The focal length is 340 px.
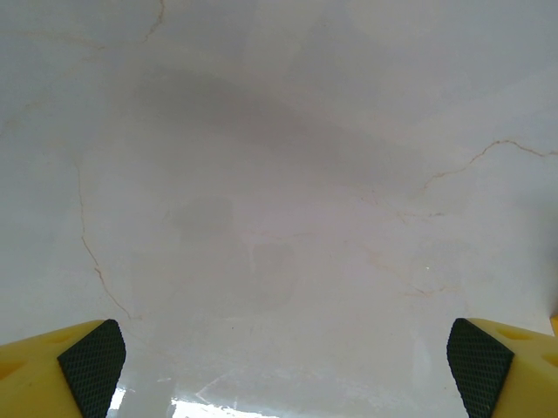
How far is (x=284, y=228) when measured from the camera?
0.628 ft

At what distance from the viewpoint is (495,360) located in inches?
2.89

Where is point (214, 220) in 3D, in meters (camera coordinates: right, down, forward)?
(-0.035, 0.007, 0.183)

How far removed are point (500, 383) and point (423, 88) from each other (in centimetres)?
18.3

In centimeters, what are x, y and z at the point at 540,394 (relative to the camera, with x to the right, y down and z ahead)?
(4.7, 3.4, 6.1)

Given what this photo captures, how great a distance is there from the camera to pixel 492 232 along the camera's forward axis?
0.723ft

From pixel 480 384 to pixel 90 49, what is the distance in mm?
209

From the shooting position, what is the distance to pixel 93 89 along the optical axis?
172 mm

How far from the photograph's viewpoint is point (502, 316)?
22.2 centimetres

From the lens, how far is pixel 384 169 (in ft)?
0.671

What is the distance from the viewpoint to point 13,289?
0.536ft

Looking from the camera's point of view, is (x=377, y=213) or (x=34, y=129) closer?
(x=34, y=129)

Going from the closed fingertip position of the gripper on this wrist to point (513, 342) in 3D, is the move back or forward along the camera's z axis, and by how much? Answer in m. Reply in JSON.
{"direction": "back", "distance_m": 0.020}

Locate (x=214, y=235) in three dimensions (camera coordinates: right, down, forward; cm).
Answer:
(-3.4, 1.4, 18.4)

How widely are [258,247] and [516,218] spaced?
6.81 inches

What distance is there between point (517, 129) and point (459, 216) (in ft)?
0.241

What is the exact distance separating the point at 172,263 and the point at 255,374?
3.00 inches

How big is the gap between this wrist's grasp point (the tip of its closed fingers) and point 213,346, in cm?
10.4

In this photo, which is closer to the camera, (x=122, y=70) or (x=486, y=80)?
(x=122, y=70)

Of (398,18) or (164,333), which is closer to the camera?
(164,333)

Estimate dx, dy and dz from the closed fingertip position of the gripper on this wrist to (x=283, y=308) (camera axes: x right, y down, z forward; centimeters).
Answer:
(0.1, 2.1, 9.7)

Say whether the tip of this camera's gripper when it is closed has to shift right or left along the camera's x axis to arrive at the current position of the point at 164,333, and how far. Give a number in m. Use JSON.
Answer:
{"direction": "left", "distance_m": 0.062}

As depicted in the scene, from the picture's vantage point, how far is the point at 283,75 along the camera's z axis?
0.192m

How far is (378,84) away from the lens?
0.205 metres

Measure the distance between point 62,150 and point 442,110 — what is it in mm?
217
